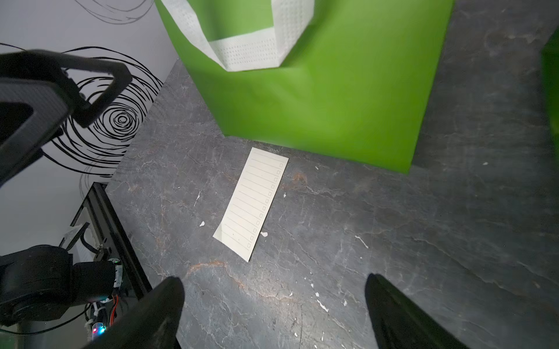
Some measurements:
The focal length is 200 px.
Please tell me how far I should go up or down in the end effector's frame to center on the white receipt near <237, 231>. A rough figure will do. 10 cm down
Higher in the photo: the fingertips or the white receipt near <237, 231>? the white receipt near <237, 231>
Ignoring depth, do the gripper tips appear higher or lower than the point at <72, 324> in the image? higher
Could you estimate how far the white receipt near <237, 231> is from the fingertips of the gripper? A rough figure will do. 19 cm
